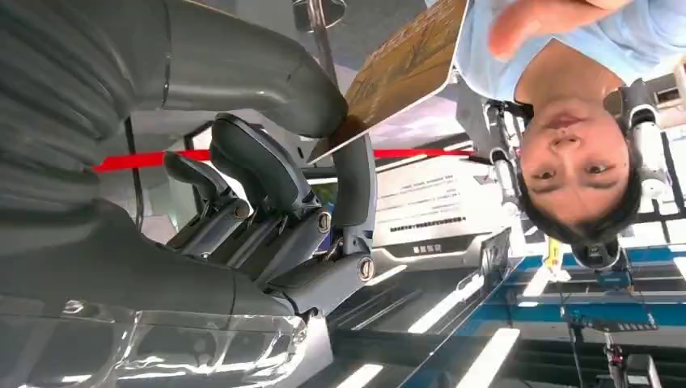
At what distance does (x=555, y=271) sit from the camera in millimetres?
1523

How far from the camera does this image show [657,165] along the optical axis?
4.064 feet

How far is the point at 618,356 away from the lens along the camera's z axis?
145.8cm

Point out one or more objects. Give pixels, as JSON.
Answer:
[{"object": "card", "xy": [405, 69]}]

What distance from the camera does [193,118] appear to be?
3073mm

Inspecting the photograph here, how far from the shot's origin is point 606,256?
1480mm

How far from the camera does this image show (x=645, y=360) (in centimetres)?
138.3

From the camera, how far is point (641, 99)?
1278 mm
